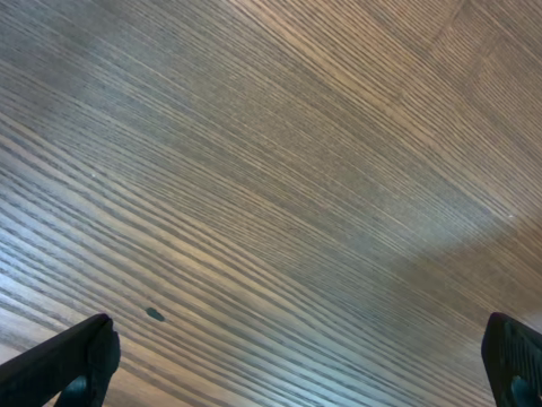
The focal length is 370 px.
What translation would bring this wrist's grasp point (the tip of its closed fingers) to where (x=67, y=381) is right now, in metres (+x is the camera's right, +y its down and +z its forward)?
(-0.050, 0.004, -0.015)

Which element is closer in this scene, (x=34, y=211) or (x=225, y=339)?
(x=34, y=211)

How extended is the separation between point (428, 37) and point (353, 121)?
0.247ft

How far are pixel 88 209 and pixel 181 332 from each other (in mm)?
100

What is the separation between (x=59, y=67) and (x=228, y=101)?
93mm

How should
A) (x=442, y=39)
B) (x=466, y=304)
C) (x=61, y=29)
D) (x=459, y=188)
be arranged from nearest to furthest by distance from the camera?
(x=61, y=29)
(x=442, y=39)
(x=459, y=188)
(x=466, y=304)

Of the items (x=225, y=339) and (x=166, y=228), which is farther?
(x=225, y=339)

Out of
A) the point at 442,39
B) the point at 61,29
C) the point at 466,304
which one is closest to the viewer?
the point at 61,29

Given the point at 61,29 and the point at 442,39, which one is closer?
the point at 61,29

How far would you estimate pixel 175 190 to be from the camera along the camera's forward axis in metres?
0.233

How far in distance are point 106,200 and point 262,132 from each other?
0.337 ft

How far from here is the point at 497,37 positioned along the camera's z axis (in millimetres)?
243

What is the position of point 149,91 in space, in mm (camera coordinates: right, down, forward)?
(-70, -65, 219)

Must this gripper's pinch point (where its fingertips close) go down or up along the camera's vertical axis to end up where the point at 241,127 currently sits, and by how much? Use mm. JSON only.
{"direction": "up", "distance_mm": 81}

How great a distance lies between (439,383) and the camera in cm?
29.5

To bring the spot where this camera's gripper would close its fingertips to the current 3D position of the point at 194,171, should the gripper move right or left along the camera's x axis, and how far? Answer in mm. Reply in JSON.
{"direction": "left", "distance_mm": 53}

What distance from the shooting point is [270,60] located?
225 mm

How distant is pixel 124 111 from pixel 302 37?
11.5 centimetres

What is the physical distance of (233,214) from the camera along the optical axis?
0.789 ft

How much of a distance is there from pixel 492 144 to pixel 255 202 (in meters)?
0.180

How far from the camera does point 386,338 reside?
0.912 feet

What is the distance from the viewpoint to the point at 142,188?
0.230 metres

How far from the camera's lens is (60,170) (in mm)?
221

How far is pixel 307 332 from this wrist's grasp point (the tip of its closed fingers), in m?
0.183

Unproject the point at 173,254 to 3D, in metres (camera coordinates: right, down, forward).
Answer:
(-0.062, 0.033, 0.240)

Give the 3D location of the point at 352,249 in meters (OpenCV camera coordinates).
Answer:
(0.059, 0.033, 0.258)

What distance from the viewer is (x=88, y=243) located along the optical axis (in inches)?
9.12
